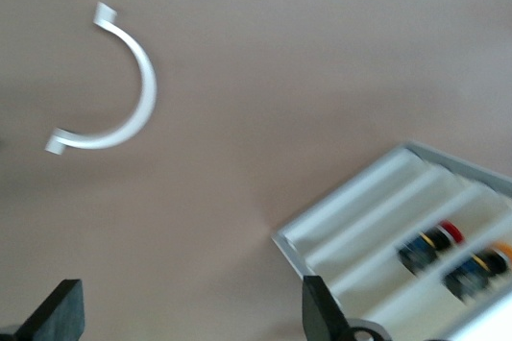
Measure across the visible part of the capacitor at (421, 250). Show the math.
Physical span ≈ 8.2 cm
Edges: (403, 264), (455, 226)
Span in the image = √((455 - 403)² + (264 - 226)²) = 64 px
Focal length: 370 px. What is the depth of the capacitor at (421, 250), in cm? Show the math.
Distance from the camera = focal length · physical span / span in the image = 370 · 8.2 / 64 = 47.4 cm
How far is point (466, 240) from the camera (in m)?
0.46
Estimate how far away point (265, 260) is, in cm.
63.5
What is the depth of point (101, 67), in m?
0.47
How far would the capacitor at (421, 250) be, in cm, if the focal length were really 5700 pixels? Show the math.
Distance from the camera = focal length · physical span / span in the image = 5700 · 8.2 / 64 = 730.3 cm
